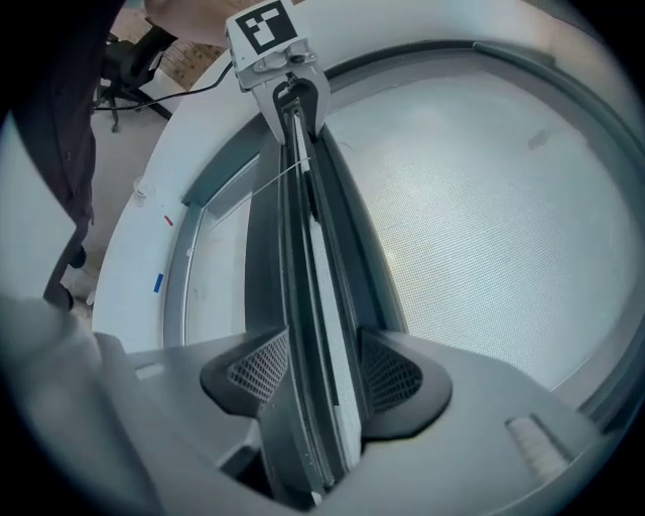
**What's the depth of the spot at x=447, y=141 in this frame? In cm, please. Round it.**
approximately 19 centimeters

**What's the depth of the spot at x=462, y=227 in this frame? In cm, please. Round it.**
approximately 16 centimeters

**What's the depth of the spot at x=306, y=272 in this frame? In cm, please. Round it.**
approximately 16 centimeters

**What's the depth of the spot at x=440, y=311 in this frame? In cm, please. Round it.**
approximately 15 centimeters

**What's the depth of the spot at x=194, y=253 in this frame? In cm, please. Round it.**
approximately 54 centimeters

